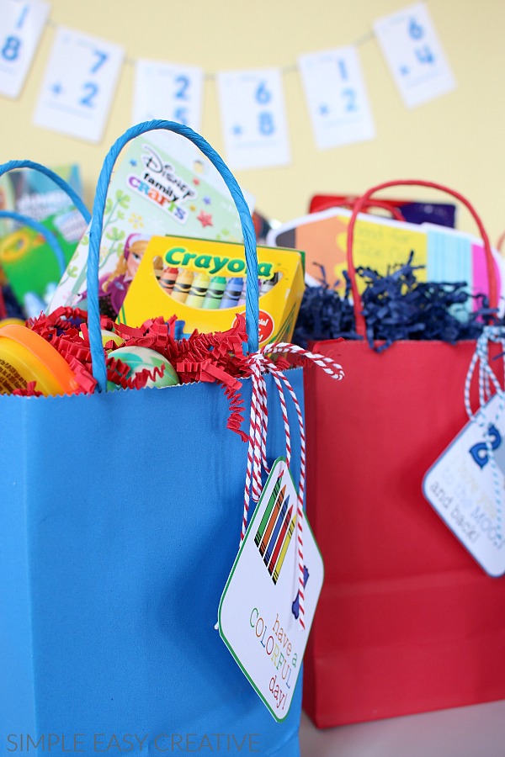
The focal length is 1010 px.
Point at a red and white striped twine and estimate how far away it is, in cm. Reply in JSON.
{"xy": [261, 436], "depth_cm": 39.2}
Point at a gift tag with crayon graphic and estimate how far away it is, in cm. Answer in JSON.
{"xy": [272, 594], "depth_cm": 38.6}
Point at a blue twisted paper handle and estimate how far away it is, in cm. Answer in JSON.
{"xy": [99, 223], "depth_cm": 36.0}
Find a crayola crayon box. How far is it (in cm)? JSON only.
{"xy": [214, 287], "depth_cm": 47.3}
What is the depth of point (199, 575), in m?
0.386
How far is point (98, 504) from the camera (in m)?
0.356
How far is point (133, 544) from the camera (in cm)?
36.4
